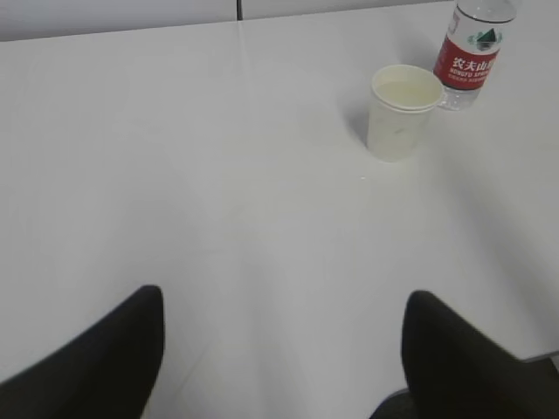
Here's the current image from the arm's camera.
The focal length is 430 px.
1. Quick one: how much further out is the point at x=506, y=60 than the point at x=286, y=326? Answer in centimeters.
Approximately 26 centimeters
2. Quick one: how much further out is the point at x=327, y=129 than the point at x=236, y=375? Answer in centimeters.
Approximately 18 centimeters
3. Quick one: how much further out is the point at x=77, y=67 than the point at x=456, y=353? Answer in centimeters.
Approximately 51 centimeters
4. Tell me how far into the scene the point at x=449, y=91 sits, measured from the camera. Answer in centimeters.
Approximately 53 centimeters
